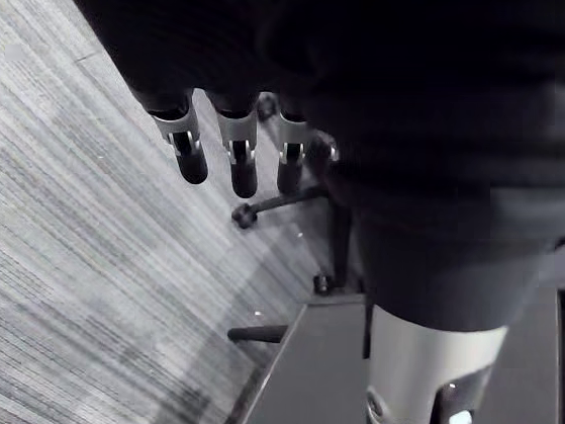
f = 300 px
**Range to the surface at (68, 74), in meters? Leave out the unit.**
0.605

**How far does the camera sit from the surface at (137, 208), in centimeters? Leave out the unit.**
62.8

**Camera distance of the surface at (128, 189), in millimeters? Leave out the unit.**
626

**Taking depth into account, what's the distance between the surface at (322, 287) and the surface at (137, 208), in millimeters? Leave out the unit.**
519

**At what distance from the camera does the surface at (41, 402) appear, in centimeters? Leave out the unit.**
47.2

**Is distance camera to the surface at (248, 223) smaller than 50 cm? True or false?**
false

